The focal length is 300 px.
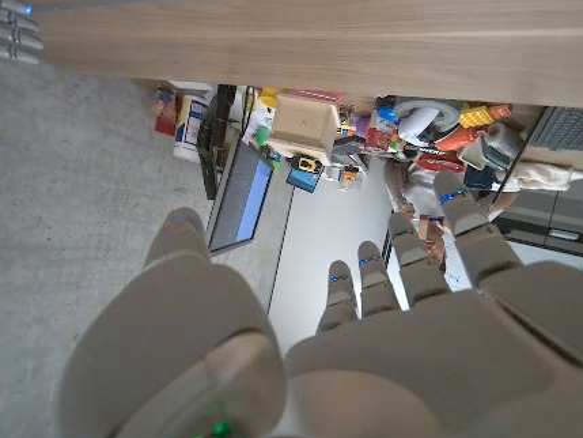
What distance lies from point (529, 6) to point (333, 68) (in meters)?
0.272

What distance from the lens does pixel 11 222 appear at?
2.872 feet

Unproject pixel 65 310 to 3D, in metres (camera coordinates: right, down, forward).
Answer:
(-0.795, 0.300, 1.055)

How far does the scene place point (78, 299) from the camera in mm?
1085

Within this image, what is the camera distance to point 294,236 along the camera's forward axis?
2461mm

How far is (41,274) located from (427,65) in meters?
1.182

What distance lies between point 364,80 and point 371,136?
0.297 metres

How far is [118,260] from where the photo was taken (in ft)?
3.951

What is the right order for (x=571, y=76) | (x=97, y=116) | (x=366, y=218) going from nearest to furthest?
1. (x=571, y=76)
2. (x=97, y=116)
3. (x=366, y=218)

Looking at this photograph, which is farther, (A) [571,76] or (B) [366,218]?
(B) [366,218]

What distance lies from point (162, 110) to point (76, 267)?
1.950 ft

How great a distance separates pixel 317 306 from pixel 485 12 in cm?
217.1

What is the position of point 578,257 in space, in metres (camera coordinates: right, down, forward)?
(1.512, 0.191, 1.559)

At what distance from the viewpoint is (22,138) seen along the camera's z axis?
868 millimetres

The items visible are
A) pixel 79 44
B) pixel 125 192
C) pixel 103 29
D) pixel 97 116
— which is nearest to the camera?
pixel 103 29

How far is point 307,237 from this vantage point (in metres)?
2.411

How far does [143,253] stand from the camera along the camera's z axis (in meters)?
1.303

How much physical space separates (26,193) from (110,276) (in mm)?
406

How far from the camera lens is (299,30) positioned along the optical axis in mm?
444

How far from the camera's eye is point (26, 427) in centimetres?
99.6

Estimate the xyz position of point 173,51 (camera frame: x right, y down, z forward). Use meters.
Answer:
(-0.232, -0.301, 0.612)

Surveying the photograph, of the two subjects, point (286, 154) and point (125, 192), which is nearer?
point (286, 154)
